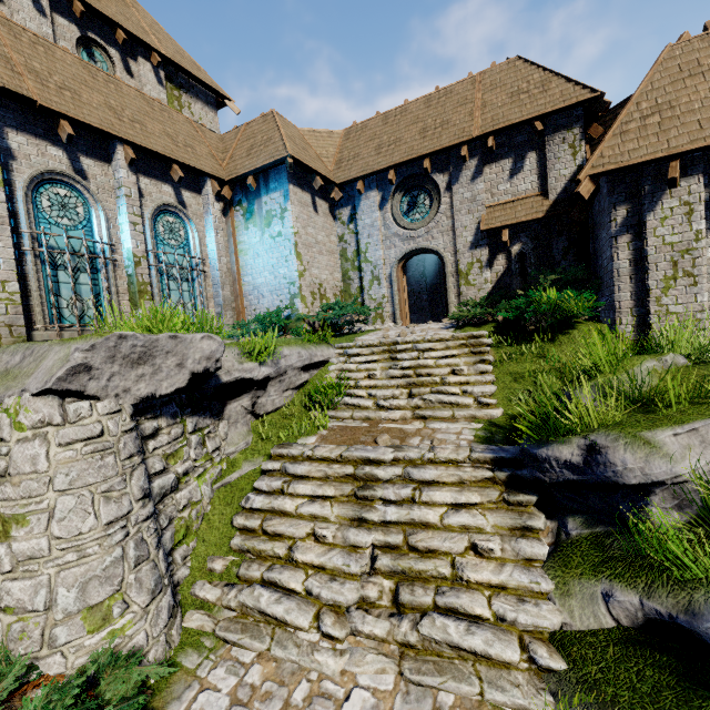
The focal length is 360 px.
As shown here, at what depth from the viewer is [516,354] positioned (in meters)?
8.46

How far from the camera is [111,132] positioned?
9.62m

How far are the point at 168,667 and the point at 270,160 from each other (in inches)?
513

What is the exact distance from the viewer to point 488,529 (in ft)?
16.4

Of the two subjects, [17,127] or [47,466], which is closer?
[47,466]

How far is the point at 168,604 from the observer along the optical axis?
4723 millimetres

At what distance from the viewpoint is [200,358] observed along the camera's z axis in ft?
19.2

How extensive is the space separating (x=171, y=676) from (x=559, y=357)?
8664mm

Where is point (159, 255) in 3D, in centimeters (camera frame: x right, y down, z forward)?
(-624, -316, 1130)

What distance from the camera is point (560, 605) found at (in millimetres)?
4090

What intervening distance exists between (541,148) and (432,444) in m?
10.4

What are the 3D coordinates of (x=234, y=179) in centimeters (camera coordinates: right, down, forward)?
(-436, -637, 1287)

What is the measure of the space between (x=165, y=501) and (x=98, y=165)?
31.4ft

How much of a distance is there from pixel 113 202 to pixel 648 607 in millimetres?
13662

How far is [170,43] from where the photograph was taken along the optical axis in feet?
52.4

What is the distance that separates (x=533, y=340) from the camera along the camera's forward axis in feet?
29.8

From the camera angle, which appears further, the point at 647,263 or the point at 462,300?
the point at 462,300

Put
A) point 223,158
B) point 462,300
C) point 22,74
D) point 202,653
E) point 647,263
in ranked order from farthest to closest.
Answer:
1. point 223,158
2. point 462,300
3. point 22,74
4. point 647,263
5. point 202,653

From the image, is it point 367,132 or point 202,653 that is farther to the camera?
point 367,132

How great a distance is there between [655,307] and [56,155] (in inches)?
581

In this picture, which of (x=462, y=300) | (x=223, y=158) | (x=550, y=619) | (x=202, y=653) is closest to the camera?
(x=550, y=619)

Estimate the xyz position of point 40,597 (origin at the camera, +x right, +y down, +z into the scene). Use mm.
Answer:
(-3423, 2638, 3863)

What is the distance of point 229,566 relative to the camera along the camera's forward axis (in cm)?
557
